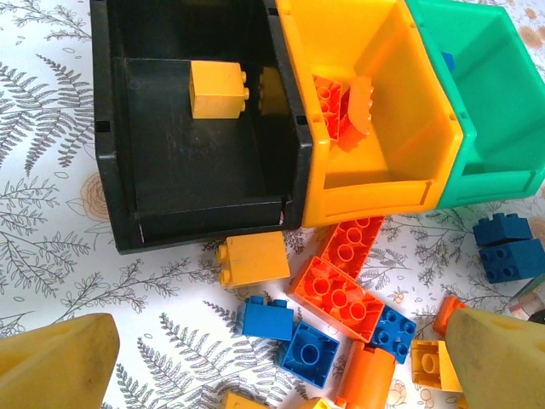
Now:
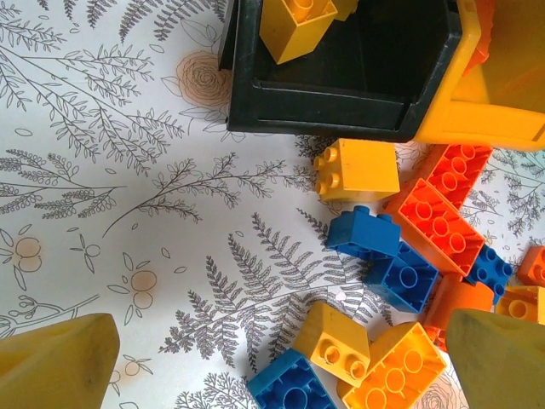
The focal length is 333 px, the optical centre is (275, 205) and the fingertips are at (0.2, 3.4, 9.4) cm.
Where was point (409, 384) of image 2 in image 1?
out of view
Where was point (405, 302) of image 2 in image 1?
[307, 379]
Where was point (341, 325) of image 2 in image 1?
out of view
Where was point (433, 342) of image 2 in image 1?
out of view
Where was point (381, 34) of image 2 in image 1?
[264, 132]
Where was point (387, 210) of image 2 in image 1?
[291, 287]
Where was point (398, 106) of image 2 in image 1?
[276, 204]
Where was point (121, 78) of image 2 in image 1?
[27, 209]
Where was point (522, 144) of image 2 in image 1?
[411, 209]
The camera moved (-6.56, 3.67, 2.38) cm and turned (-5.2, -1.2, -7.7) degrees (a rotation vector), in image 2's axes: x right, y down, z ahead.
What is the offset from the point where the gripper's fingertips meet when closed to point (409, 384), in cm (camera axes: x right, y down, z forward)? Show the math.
In image 1: out of view, so can't triangulate
Depth by eye: about 18.9 cm
Right of the camera: about 7.7 cm
Down from the camera: about 10.3 cm
Offset = (right, down, depth) - fingertips = (7.7, 10.3, 18.9) - (0.2, 3.4, 9.4) = (7.5, 6.9, 9.5) cm
Is that point where the fingertips would close? no
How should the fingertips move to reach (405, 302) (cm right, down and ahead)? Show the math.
In image 1: (307, 379)
Lens distortion: small
Without the rotation = (307, 379) rotated by (5.2, 1.2, 7.7) degrees = (292, 345)
Shift in x = 292 - 405 = -113 px
Pixels from centre = 292 - 275 = 17 px
Depth = (focal length * move right - pixels from centre * move ahead) / shift = (333 * (-6.56) - 17 * 2.38) / (-113) = (-2184.48 - 40.46) / (-113) = -2224.94 / (-113) = 19.7 cm
Right of the camera = (x - centre x) * depth / focal length = (405 - 275) * 19.7 / 333 = 7.7 cm
Down from the camera = (y - centre y) * depth / focal length = (302 - 205) * 19.7 / 333 = 5.7 cm
Offset = (right, down, depth) - fingertips = (7.7, 5.7, 19.7) - (0.2, 3.4, 9.4) = (7.5, 2.3, 10.3) cm
Is that point where the fingertips would close? no
